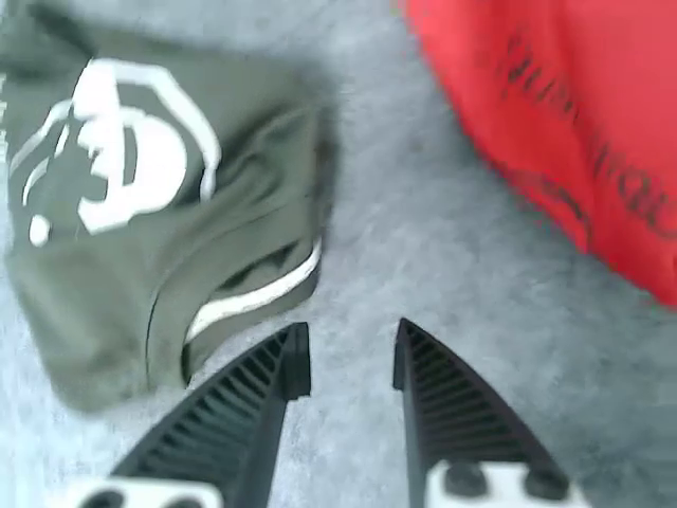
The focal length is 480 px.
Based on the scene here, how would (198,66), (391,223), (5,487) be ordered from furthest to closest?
1. (5,487)
2. (391,223)
3. (198,66)

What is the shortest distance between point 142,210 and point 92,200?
0.024m

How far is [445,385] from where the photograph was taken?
10.4cm

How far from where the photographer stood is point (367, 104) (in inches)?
9.29

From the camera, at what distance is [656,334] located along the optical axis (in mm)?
224

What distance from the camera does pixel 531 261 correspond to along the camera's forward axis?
0.754 feet

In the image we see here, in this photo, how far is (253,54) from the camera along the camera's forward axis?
0.794 ft

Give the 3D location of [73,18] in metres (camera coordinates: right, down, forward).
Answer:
(-0.139, -0.126, 0.253)

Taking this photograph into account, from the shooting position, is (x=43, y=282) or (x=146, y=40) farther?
(x=146, y=40)

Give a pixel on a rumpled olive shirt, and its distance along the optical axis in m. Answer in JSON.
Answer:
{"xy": [128, 212], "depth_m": 0.215}

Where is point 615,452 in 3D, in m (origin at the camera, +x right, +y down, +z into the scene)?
(0.134, 0.094, 0.229)

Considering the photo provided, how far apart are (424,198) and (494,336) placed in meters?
0.076

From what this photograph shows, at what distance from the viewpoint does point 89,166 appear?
0.709ft

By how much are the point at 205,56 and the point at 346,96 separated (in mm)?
76

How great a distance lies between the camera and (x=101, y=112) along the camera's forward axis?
0.213m

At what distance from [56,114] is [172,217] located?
0.305ft

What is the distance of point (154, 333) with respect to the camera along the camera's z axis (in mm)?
231

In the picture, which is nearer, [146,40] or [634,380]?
[634,380]
